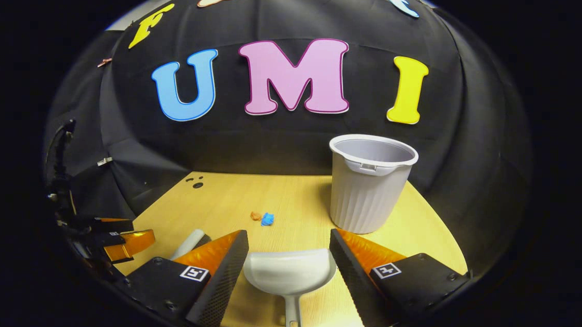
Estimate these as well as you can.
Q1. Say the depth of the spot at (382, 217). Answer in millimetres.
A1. 347 millimetres

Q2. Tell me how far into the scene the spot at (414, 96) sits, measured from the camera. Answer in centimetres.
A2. 39.8 centimetres

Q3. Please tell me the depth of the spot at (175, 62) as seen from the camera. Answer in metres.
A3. 0.385 metres

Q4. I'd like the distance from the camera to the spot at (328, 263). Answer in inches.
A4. 12.1 inches

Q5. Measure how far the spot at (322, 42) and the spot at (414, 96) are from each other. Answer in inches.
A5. 14.1 inches

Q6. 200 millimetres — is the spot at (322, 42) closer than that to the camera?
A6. no

